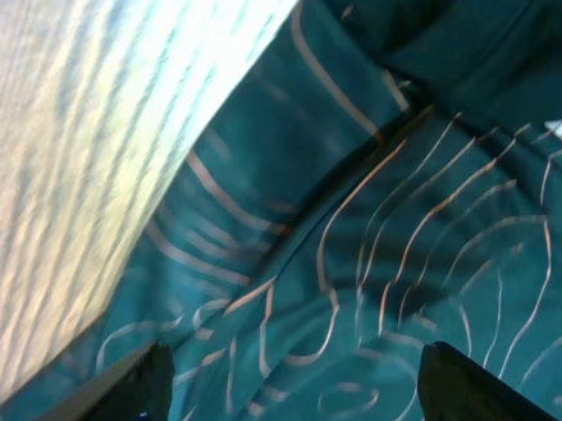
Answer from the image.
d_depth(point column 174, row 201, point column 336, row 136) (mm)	32
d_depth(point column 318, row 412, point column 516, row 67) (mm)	84
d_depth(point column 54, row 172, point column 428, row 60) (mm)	63
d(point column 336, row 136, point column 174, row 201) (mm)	72
